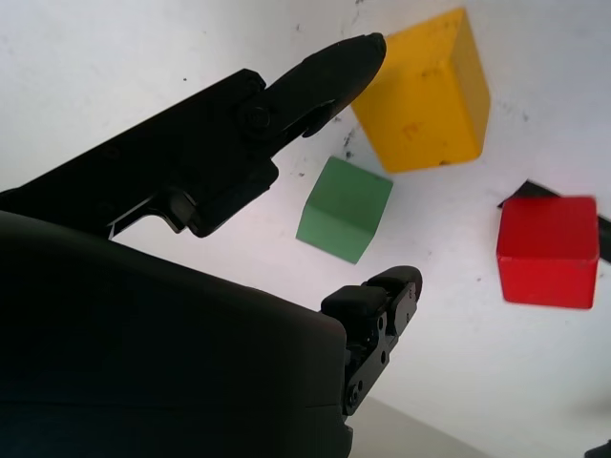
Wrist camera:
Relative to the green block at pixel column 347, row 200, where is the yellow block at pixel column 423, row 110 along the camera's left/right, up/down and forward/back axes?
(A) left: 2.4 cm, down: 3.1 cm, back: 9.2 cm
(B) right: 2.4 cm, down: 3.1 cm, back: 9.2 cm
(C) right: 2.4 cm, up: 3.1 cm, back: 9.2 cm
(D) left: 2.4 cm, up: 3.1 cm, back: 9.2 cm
(C) right: 2.4 cm, up: 3.1 cm, back: 9.2 cm
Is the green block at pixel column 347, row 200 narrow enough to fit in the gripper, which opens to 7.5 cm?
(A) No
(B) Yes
(B) Yes
